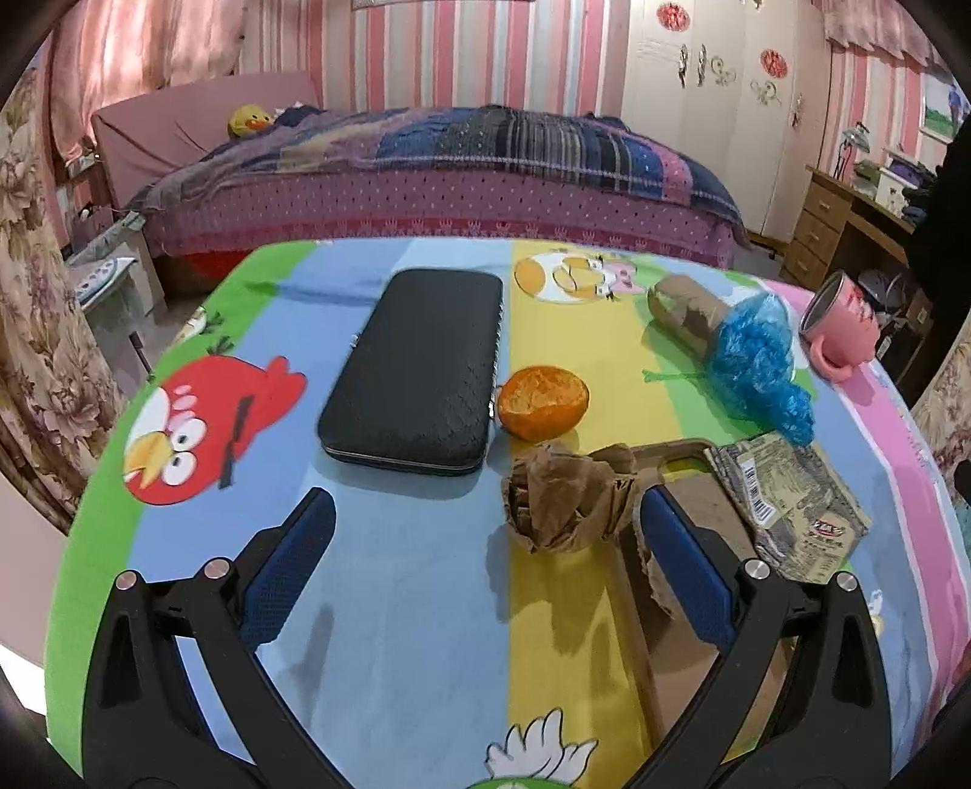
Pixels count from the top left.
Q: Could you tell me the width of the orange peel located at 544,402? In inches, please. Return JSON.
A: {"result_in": 1.7}
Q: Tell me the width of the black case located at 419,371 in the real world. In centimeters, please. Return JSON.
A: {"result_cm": 8.0}
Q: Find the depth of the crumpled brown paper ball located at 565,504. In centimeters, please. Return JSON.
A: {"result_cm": 11.6}
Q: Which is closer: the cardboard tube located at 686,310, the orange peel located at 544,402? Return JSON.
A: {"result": "orange peel"}
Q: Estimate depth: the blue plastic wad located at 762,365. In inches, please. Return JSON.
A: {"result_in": 6.9}
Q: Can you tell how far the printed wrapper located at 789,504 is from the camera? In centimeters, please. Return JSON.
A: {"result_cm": 13.9}
